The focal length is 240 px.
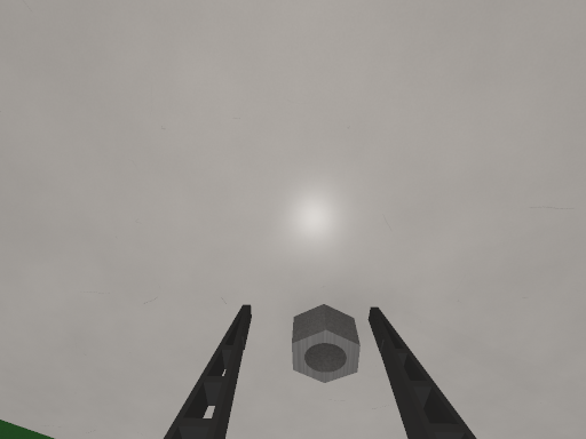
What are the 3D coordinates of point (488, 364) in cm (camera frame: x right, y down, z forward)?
(13.1, 9.8, 16.3)

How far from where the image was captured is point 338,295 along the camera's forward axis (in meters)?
0.148

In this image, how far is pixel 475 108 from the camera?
10.4cm

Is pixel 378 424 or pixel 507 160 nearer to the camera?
pixel 507 160

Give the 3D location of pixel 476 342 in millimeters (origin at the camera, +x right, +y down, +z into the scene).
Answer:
(118, 79, 156)

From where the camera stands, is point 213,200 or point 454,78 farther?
point 213,200

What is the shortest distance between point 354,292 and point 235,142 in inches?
4.25

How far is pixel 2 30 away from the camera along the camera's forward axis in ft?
0.339

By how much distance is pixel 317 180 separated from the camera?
0.396 feet

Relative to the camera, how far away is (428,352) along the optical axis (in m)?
0.162

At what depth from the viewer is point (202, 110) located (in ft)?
0.365

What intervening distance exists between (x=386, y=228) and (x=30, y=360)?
0.285 metres

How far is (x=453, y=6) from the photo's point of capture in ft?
0.301

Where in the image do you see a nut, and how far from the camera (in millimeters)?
(325,354), 156 millimeters

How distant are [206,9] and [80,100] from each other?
0.072 m

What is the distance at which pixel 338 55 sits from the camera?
0.100 metres

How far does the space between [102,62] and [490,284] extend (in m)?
0.225

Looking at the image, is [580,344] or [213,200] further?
[580,344]
